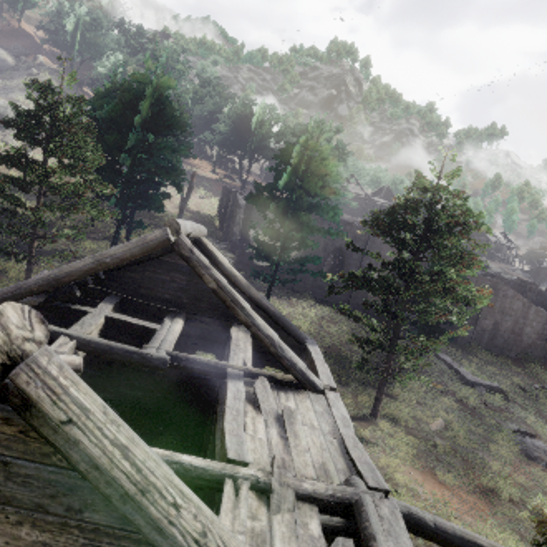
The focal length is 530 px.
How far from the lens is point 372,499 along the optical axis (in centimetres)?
862

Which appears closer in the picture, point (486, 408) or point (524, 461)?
point (524, 461)

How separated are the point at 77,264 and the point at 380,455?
1362cm

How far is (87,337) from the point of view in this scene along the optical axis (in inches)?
490

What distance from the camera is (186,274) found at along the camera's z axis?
17.3 meters

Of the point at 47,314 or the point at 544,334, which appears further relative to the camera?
the point at 544,334

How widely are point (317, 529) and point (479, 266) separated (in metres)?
15.7

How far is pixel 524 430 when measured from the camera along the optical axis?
29.0 meters

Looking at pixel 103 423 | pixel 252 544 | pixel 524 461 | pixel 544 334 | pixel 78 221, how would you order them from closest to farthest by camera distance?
1. pixel 103 423
2. pixel 252 544
3. pixel 524 461
4. pixel 78 221
5. pixel 544 334

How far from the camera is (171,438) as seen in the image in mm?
17149

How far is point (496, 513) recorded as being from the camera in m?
19.1

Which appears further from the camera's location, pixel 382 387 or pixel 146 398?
pixel 382 387

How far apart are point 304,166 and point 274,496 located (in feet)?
76.5

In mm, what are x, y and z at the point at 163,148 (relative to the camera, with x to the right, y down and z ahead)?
(-6517, -7287, 30923)

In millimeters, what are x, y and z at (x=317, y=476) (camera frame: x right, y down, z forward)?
(740, 3526, 9153)

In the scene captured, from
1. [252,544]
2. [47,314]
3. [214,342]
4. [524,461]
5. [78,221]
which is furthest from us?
[78,221]

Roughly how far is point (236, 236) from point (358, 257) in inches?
436

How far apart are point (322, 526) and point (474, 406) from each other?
24561 millimetres

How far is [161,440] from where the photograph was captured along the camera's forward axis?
672 inches

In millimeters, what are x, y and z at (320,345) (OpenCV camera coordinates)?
(2632, 4163, 30457)

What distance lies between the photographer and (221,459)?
9.41 meters

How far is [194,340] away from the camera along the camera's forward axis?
17.5 metres

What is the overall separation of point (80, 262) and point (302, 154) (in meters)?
18.6
